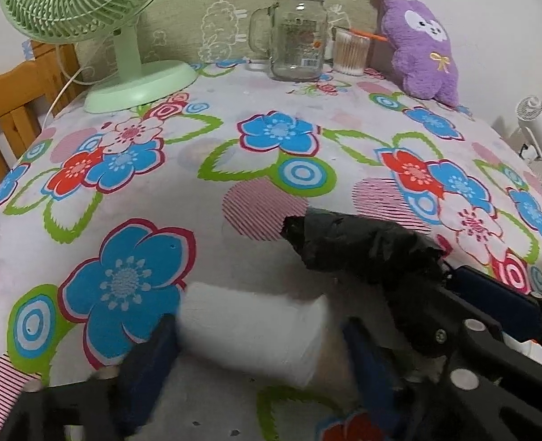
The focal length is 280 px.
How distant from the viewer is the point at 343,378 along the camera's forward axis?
3.74 inches

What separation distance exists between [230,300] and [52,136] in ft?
1.118

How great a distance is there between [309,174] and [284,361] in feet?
0.458

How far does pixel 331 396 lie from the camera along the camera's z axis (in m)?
0.096

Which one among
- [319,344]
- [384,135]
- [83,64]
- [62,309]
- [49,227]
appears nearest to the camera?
[319,344]

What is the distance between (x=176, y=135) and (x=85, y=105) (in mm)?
209

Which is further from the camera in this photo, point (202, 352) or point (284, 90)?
point (284, 90)

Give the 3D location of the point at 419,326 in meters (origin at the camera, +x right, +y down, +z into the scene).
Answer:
(0.062, 0.042, 0.096)

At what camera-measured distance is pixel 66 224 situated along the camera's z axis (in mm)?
157

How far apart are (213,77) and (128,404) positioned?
40.0 centimetres

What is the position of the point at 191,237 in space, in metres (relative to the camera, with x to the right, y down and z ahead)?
(-0.045, 0.009, 0.152)

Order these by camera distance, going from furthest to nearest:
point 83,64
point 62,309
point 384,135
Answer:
1. point 83,64
2. point 384,135
3. point 62,309

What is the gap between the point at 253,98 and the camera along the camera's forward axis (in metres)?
0.295

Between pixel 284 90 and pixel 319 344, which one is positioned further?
pixel 284 90

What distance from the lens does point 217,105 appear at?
0.279 m

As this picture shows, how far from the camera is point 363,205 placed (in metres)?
0.176

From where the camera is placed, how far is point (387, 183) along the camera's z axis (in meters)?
0.195

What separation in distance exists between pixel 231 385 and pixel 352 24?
0.553m

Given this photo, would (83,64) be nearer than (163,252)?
No

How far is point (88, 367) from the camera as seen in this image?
9.5cm

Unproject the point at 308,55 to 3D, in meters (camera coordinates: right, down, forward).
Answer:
(0.051, -0.219, 0.316)

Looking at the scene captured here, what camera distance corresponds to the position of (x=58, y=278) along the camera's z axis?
0.127 m

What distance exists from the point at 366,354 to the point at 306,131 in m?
0.206
